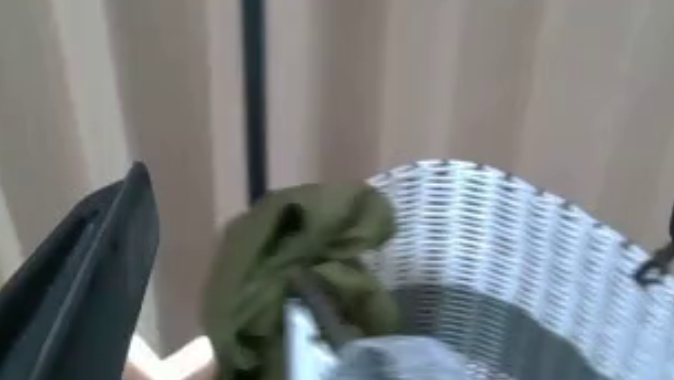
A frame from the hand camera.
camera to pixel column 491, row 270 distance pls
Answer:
77.4 cm.
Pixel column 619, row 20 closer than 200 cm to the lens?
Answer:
Yep.
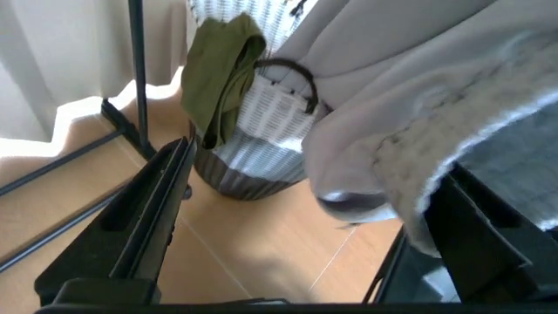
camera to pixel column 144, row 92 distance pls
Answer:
67.3 cm.
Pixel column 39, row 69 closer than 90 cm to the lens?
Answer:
Yep.
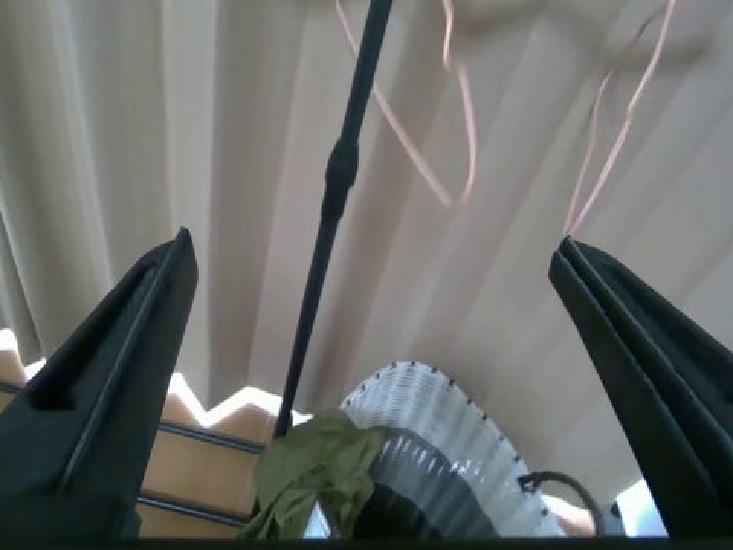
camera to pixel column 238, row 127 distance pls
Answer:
73.8 cm.
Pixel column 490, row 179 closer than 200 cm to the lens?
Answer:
Yep.
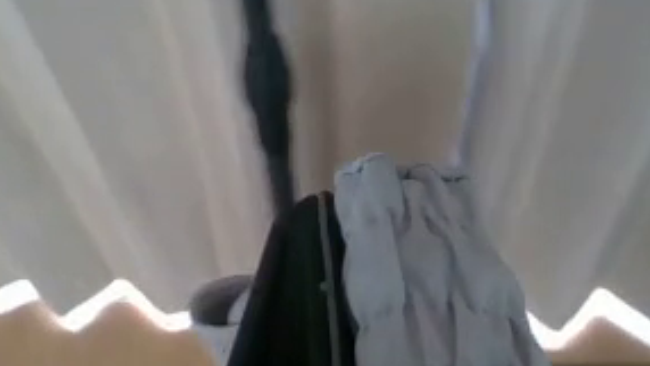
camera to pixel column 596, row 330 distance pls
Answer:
122.9 cm.
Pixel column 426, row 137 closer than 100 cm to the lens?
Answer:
Yep.
